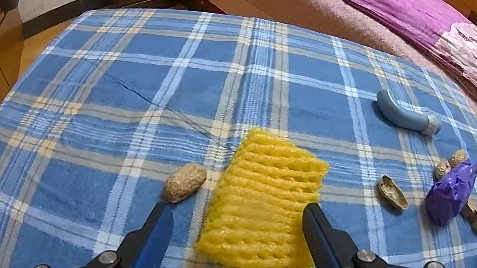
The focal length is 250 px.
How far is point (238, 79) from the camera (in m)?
0.194
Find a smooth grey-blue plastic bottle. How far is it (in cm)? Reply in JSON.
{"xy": [405, 118], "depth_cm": 18.4}
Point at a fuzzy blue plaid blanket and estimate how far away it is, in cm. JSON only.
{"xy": [121, 101], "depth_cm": 16.5}
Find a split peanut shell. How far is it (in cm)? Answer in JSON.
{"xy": [393, 193], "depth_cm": 14.5}
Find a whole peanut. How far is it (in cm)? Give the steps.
Position in the image: (184, 184)
Edge pixels: (174, 171), (192, 194)
Span in the image = √((192 − 174)² + (194 − 171)²) = 29 px
Actual span ≈ 1.5 cm
Depth = focal length × actual span / span in the image = 250 × 1.5 / 29 = 12.9 cm
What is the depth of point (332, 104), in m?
0.194
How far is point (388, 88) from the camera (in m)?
0.228
